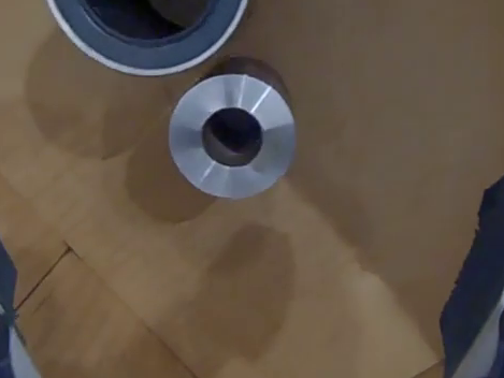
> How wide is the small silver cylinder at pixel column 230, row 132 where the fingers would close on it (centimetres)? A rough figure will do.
That'd be about 4 centimetres.
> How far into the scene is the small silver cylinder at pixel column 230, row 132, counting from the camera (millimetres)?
The small silver cylinder at pixel column 230, row 132 sits about 157 millimetres away.
